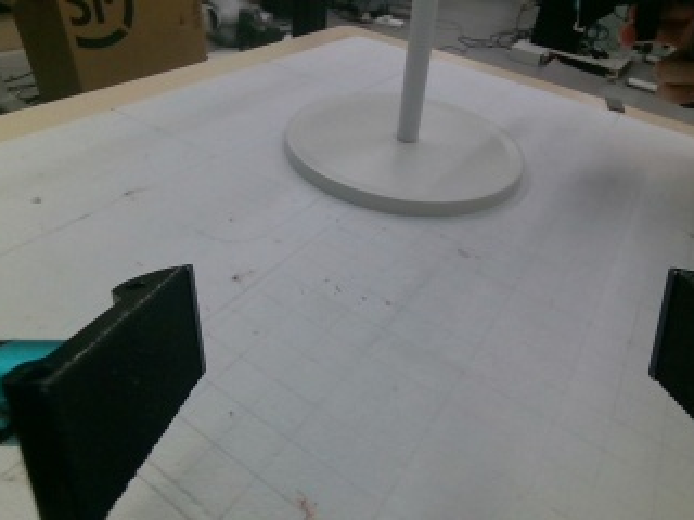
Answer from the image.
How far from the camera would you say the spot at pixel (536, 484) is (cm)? 19.4
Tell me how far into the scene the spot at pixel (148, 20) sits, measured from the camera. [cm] 156.4
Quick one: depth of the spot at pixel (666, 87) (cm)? 36.2
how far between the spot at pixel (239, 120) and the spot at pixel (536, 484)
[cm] 38.4
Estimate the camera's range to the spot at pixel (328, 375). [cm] 23.0
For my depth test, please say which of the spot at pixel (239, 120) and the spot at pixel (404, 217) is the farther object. spot at pixel (239, 120)
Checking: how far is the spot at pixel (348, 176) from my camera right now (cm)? 35.9
